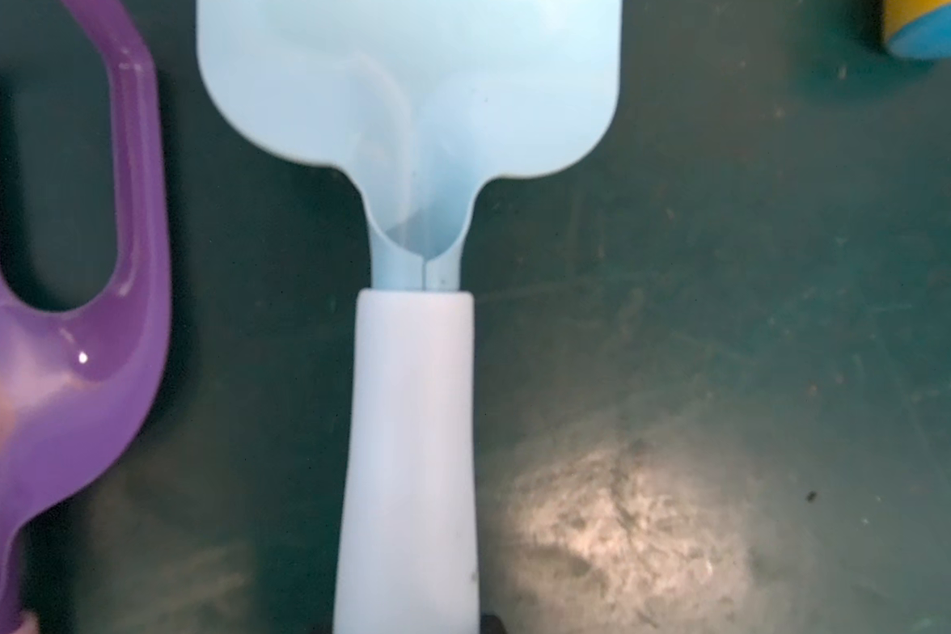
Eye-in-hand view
The image puts the pale-blue fork near (410, 89) at a depth of 9.3 centimetres.
Lining up the fingers on the pale-blue fork near (410, 89) means moving them 0.1 centimetres to the right and 7.6 centimetres up.
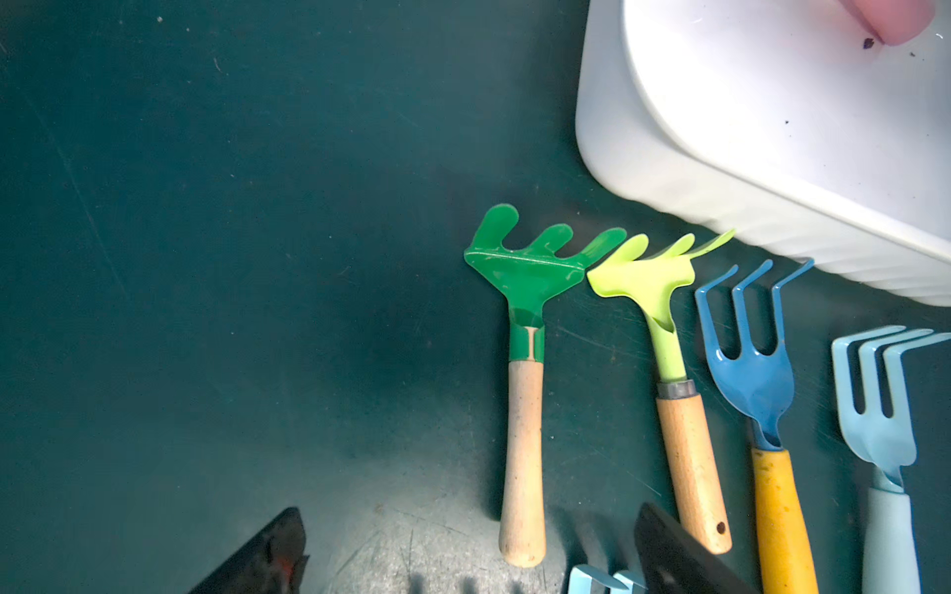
The image puts the green rake near (526, 278) at a depth of 18.2 centimetres.
Lining up the fingers on the green rake near (526, 278) means moving them 3.0 centimetres to the right and 2.0 centimetres up.
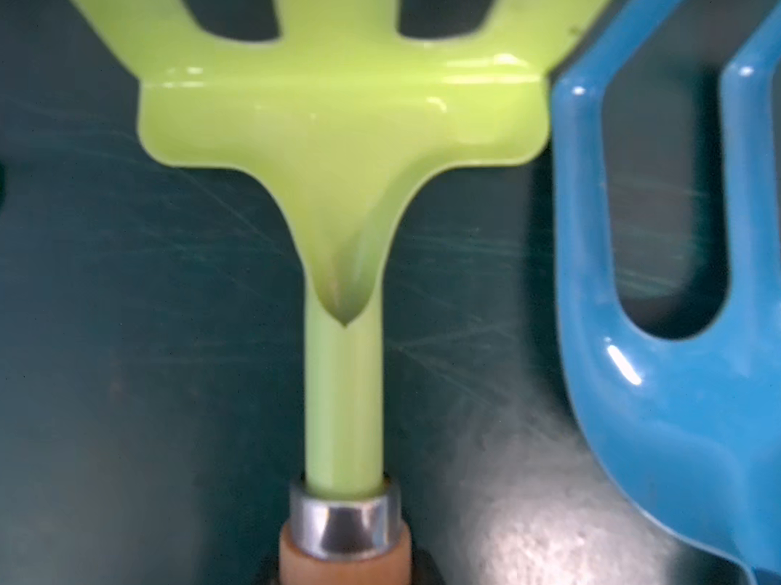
The image puts the light green rake near (341, 127) at a depth of 8.6 centimetres.
Lining up the fingers on the light green rake near (341, 127) means moving them 0.1 centimetres to the left and 6.9 centimetres up.
